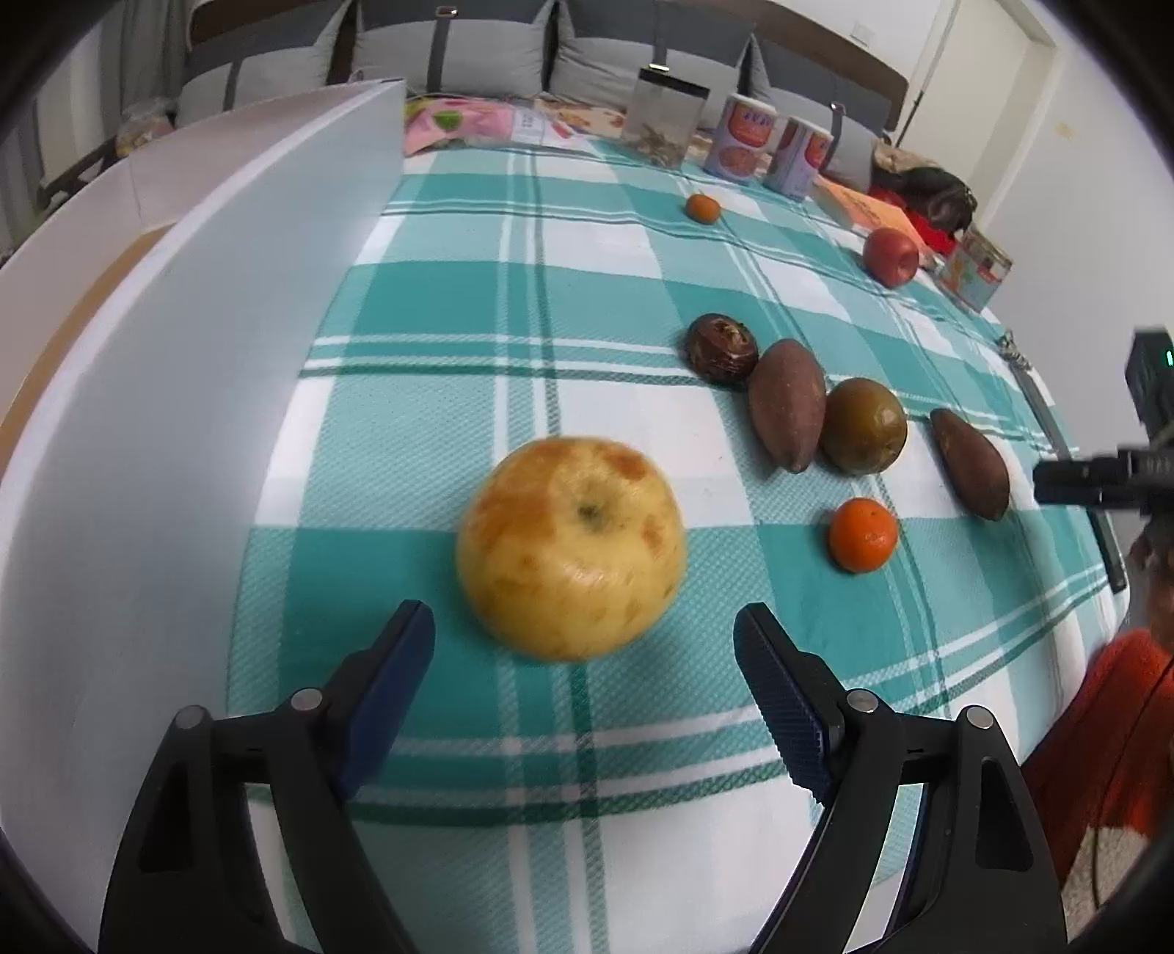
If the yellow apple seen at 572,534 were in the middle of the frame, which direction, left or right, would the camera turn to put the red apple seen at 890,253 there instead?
right

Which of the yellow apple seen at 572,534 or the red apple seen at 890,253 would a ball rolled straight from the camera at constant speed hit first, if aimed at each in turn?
the yellow apple

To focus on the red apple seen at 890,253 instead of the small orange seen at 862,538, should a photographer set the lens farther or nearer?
farther

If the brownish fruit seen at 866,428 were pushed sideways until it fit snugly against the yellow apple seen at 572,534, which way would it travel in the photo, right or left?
left

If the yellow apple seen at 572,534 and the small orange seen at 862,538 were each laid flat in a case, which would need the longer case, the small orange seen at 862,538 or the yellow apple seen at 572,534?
the yellow apple

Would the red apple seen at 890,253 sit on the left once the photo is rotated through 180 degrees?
yes

